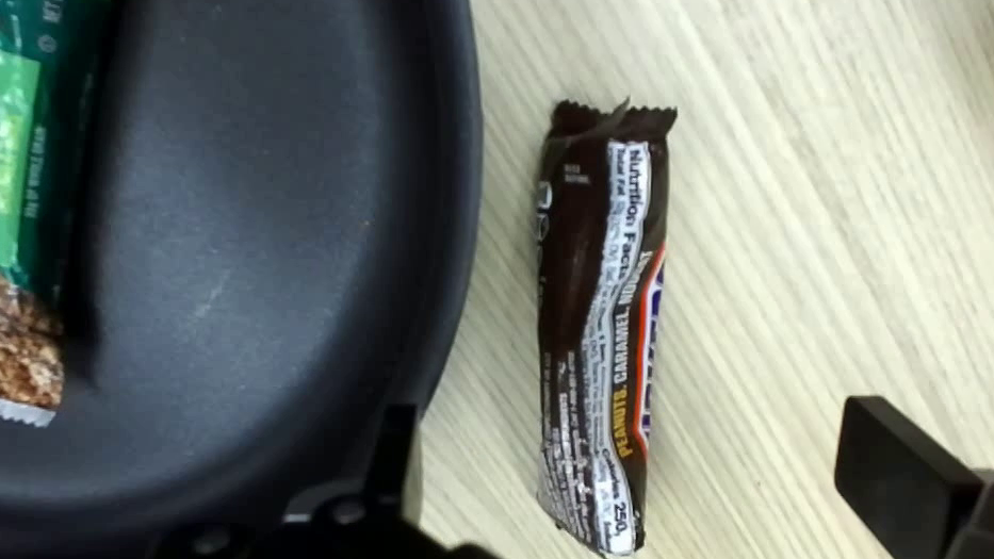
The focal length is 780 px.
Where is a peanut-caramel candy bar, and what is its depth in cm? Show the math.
Location: (601, 322)
Edge pixels: (576, 538), (609, 113)
Size in pixels = √((609 - 576)² + (538 - 113)²) = 426 px
Real size ≈ 11.6 cm
Depth = focal length × real size / size in pixels = 780 × 11.6 / 426 = 21.2 cm
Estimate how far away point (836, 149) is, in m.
0.211
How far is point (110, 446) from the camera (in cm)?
23.8
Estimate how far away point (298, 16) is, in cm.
20.2
